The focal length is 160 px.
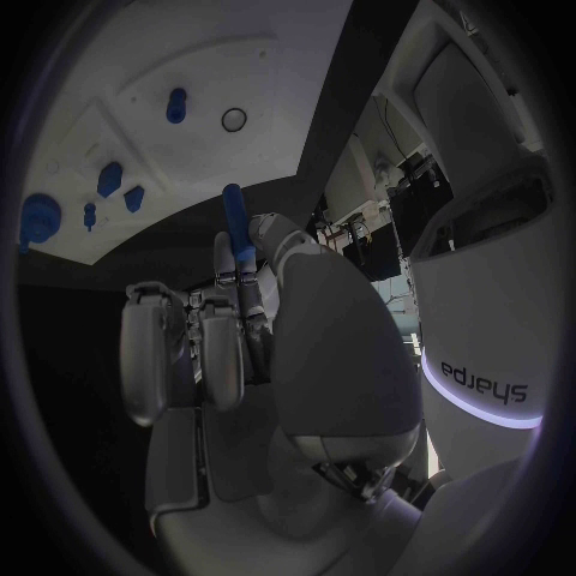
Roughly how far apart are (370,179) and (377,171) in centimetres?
13.0

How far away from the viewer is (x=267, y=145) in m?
0.150

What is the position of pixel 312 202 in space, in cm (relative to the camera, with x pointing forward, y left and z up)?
(32.4, -6.2, 14.7)

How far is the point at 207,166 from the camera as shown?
0.463ft

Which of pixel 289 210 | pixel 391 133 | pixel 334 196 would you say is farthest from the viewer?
pixel 334 196

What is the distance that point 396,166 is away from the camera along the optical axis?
0.618 m

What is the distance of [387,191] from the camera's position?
92.1cm

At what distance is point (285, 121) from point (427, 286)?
0.656 feet

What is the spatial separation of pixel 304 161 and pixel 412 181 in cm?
84.6

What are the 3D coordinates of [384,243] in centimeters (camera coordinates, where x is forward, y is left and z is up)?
(102.0, -73.2, 25.9)

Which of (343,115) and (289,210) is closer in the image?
(343,115)

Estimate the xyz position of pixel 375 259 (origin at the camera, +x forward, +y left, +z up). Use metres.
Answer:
(1.083, -0.680, 0.166)

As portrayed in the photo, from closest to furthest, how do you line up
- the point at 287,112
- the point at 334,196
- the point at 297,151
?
the point at 287,112 → the point at 297,151 → the point at 334,196

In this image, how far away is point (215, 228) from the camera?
27.7cm

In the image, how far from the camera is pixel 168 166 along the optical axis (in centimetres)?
11.6

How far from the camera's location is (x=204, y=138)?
0.110 meters

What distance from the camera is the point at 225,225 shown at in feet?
0.918

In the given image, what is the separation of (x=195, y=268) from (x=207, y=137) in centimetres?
36.0

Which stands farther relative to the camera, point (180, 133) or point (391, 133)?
point (391, 133)

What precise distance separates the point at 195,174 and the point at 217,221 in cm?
11.6

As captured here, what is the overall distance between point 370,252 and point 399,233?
26.2cm

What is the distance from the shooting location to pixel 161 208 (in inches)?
6.37
